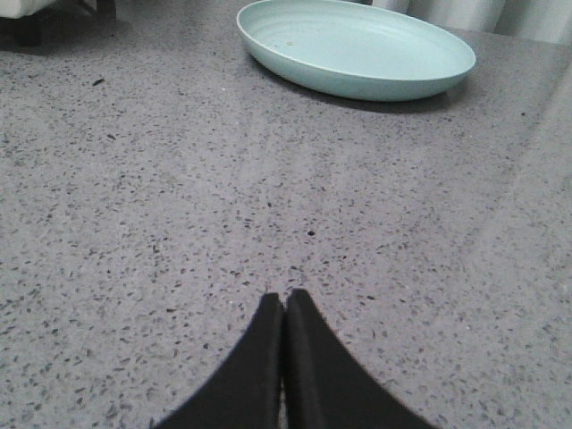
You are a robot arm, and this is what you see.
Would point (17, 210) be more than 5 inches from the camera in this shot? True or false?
True
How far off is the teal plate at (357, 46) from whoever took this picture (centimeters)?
41.7
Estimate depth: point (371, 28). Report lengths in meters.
0.445
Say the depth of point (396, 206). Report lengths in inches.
9.0
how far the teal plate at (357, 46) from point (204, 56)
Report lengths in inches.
5.9
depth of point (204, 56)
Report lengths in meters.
0.359
